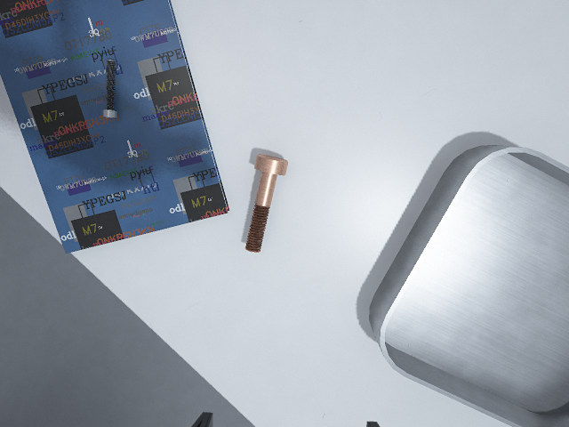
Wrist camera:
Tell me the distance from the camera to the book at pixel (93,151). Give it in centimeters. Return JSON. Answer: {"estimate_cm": 39.9}
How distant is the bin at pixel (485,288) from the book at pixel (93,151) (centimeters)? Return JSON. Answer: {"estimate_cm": 41.0}
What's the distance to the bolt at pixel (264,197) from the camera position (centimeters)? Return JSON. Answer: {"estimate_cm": 39.9}
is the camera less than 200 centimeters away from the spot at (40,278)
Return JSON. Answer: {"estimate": true}
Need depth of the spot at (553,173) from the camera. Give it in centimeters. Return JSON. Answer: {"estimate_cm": 40.1}
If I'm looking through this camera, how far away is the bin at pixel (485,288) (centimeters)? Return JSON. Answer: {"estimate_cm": 43.9}
